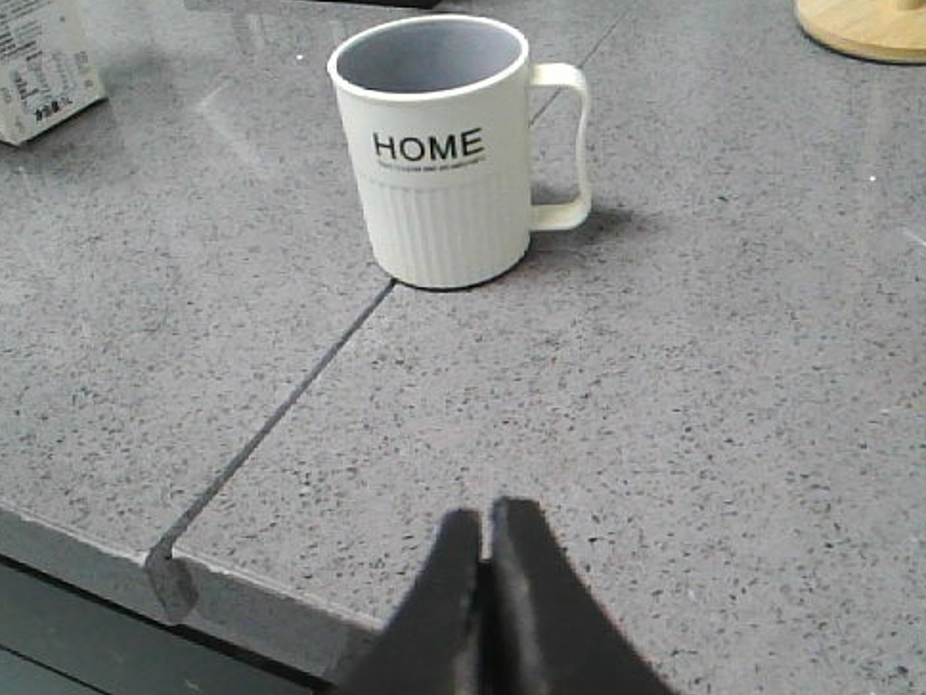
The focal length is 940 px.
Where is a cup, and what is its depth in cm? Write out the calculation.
Position in the image: (431, 171)
Edges: (442, 16), (504, 271)
Span in pixels = √((504 - 442)² + (271 - 16)²) = 262 px
Physical span ≈ 11.5 cm
Depth = focal length · physical span / span in pixels = 940 · 11.5 / 262 = 41.3 cm
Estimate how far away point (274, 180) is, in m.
0.511
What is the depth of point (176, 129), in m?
0.569
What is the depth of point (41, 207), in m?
0.510
